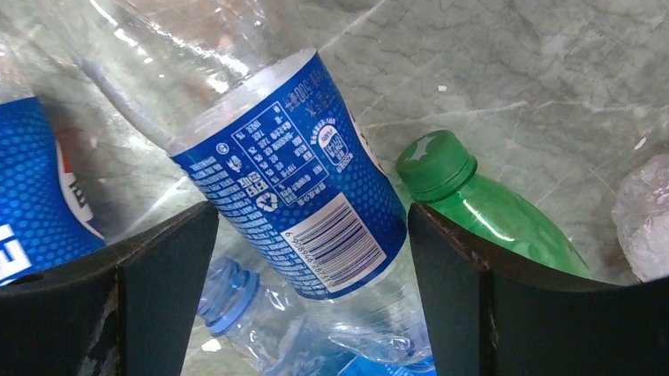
To reach the green cap at (436, 164), the blue-labelled bottle at (176, 23) would have to move horizontally in the image, toward the right.
The way the green cap at (436, 164) must go, vertically in the frame, to land at the blue-labelled bottle at (176, 23) is up.
